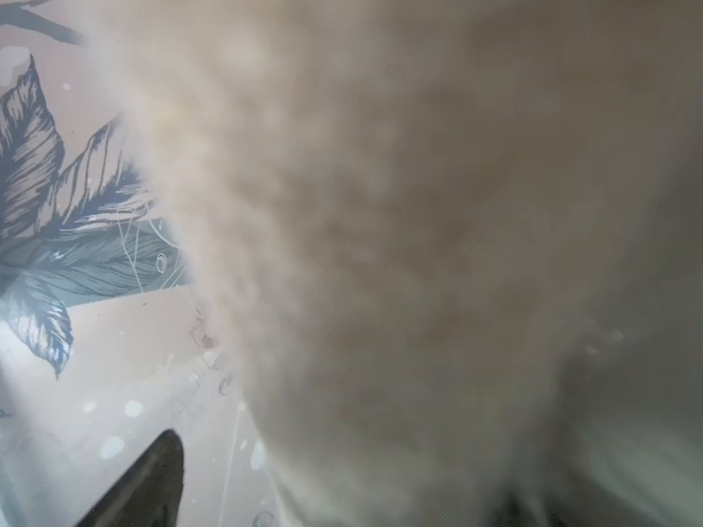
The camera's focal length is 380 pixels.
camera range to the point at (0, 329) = 0.40 metres
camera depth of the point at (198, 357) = 0.50 metres
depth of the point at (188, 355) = 0.49 metres
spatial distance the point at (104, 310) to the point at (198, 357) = 0.13 metres
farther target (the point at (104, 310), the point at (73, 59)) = the point at (104, 310)
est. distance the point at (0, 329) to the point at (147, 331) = 0.16 metres
